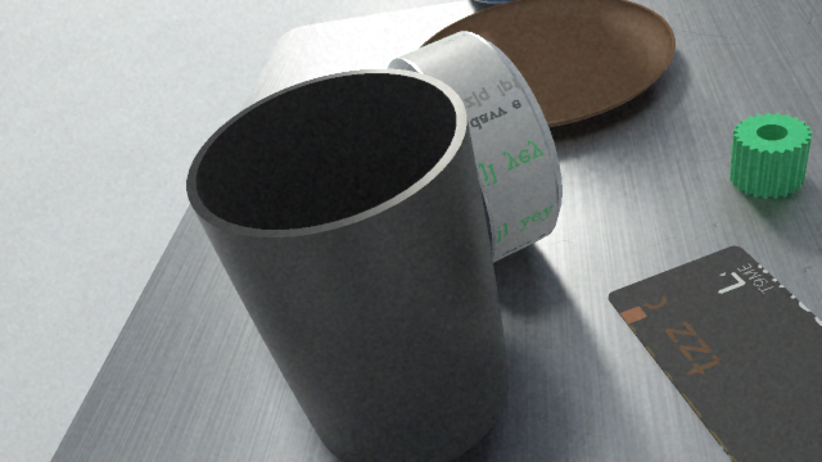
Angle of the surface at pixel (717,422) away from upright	90 deg
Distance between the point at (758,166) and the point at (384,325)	17.6 centimeters
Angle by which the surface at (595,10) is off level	26 deg
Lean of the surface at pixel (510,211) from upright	1 deg
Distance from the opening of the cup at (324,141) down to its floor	9.6 centimeters
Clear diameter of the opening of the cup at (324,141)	7.0 centimeters
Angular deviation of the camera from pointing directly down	51 deg
